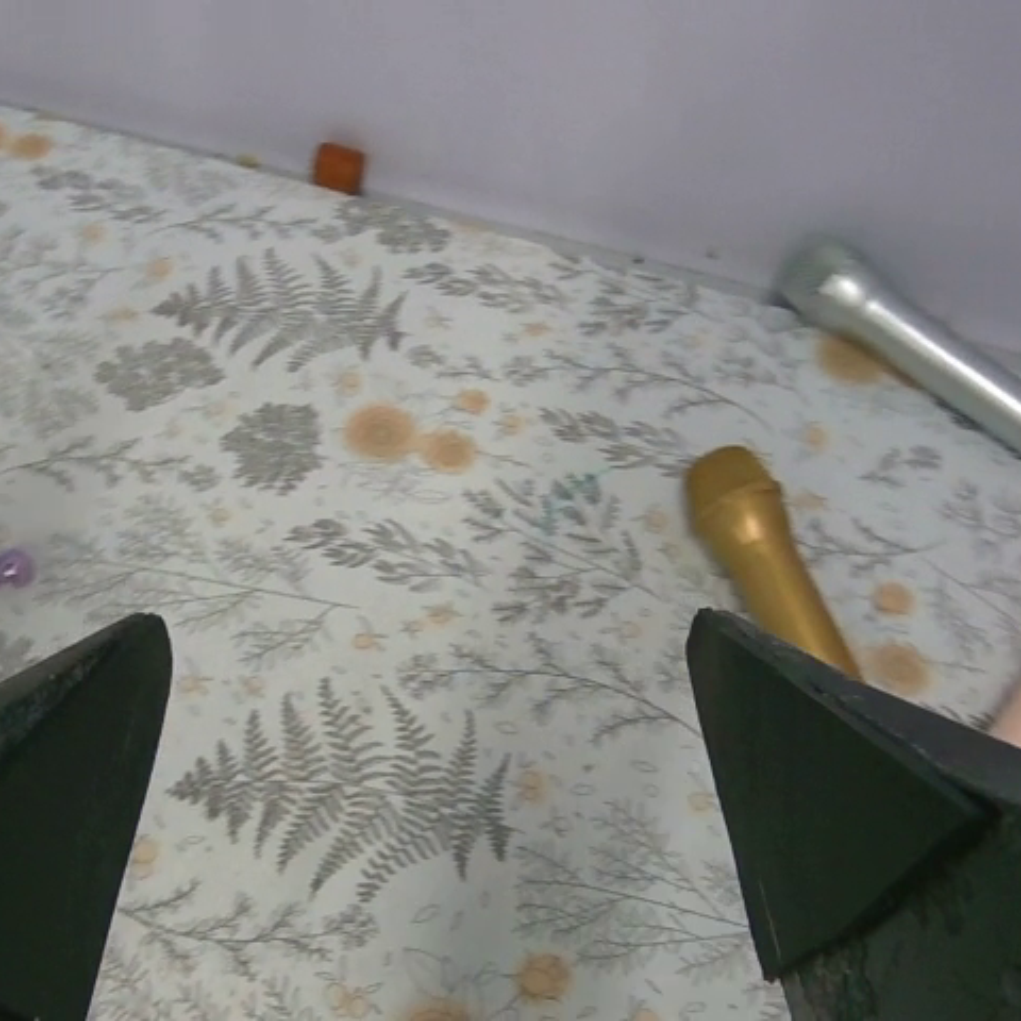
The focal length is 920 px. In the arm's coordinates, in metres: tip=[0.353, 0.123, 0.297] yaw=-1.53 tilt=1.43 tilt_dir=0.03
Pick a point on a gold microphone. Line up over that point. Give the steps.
Gold microphone: pixel (766, 558)
Spot straight below the gripper: (420, 917)
Error right in the image ≈ 0.171 m
Error up in the image ≈ 0.159 m
Image right, in the arm's axes = (cos(yaw), sin(yaw)) = (cos(-1.53), sin(-1.53)) = (0.041, -0.999)
Image up, in the arm's axes = (-sin(yaw), cos(yaw)) = (0.999, 0.041)
Move = error right · image right + error up · image up = 0.171 · (0.041, -0.999) + 0.159 · (0.999, 0.041) = (0.166, -0.164) m
Goal = tip + move = (0.353, 0.123) + (0.166, -0.164) = (0.519, -0.041) m
Length of the move = √(0.166² + (-0.164)²) = 0.233 m
Lined up before moving (within 0.02 m)? 0.233 ≥ 0.02, so no
